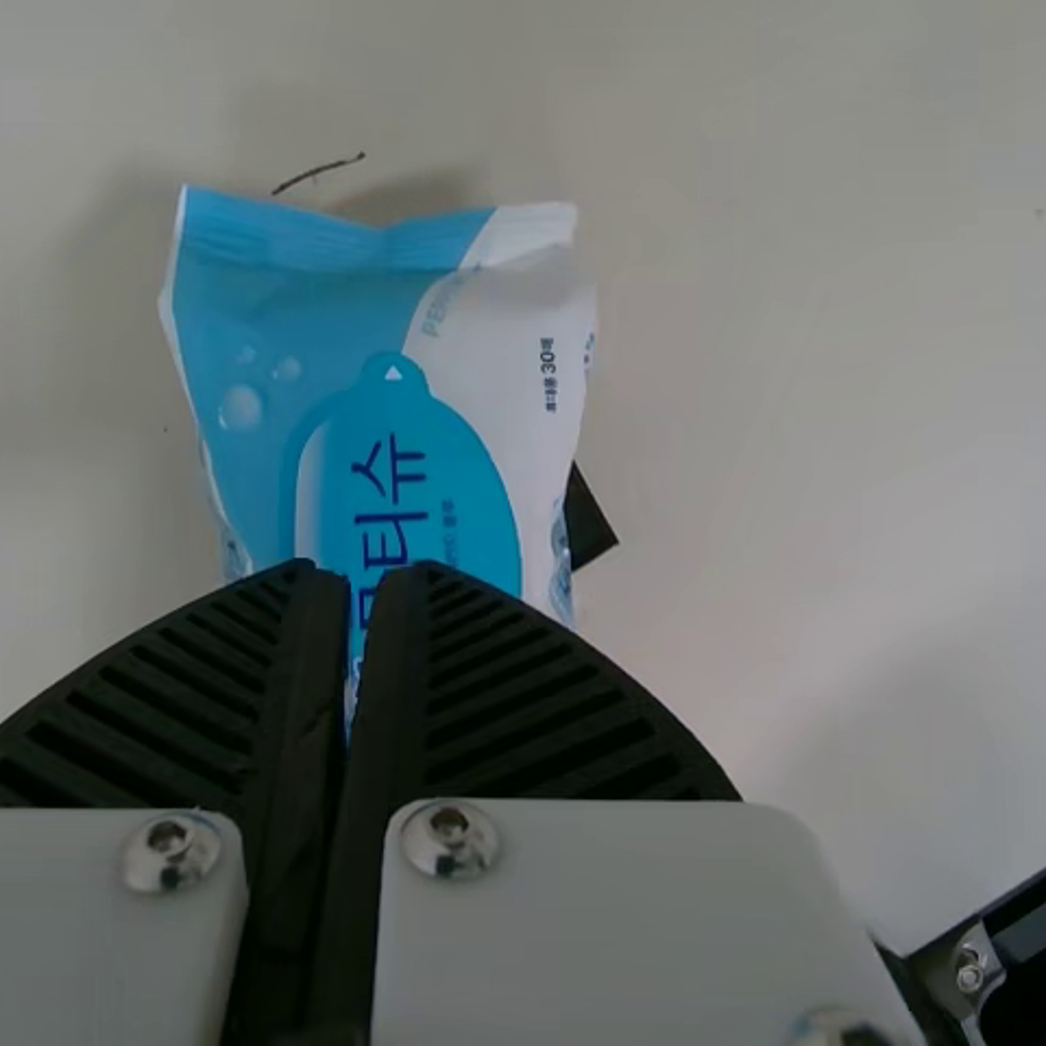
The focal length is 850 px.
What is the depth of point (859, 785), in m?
0.239
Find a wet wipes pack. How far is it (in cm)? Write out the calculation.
Pixel: (384, 380)
Edges: (201, 448), (569, 466)
Size in pixels = √((569 - 201)² + (466 - 448)²) = 368 px
Real size ≈ 6.9 cm
Depth = focal length × real size / size in pixels = 850 × 6.9 / 368 = 15.9 cm
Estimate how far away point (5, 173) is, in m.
0.182
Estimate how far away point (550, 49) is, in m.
0.191
